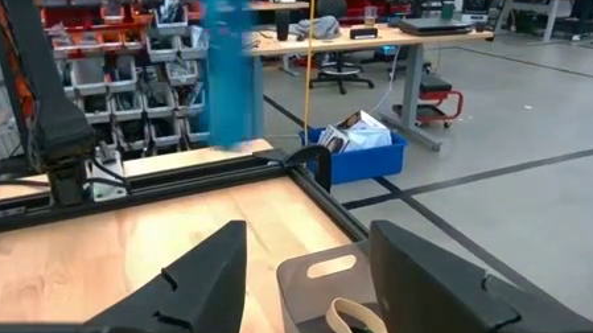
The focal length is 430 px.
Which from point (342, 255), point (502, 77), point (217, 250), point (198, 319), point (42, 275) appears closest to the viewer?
point (198, 319)

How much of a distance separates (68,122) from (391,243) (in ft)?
2.019

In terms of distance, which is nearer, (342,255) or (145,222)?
(342,255)

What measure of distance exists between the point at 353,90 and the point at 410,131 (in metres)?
1.128

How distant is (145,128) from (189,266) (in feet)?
7.964

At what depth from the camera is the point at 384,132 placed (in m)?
2.610

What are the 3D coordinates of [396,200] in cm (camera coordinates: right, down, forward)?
(53.8, 18.3, 237.0)

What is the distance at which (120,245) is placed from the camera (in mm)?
581

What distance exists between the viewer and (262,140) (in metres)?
0.900

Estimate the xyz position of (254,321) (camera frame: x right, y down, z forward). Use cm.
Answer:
(-4.7, 16.7, 45.9)

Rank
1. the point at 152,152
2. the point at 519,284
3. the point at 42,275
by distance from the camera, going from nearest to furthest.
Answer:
the point at 42,275 → the point at 519,284 → the point at 152,152

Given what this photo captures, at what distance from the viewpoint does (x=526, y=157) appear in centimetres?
284.6

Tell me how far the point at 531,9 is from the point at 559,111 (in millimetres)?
3145

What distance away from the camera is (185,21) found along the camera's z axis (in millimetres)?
2164

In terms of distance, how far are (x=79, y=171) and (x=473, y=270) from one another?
2.197 feet

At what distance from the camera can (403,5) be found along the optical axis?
3.440m

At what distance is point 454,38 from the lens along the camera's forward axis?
265.6 cm

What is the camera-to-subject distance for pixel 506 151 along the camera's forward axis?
2934 mm

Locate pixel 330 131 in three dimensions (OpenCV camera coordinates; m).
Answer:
(0.200, -0.211, 2.607)

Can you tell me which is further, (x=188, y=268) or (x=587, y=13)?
(x=587, y=13)

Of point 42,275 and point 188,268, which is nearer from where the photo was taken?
point 188,268

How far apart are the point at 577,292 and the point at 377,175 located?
1152 millimetres

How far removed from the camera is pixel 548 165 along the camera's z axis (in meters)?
2.747
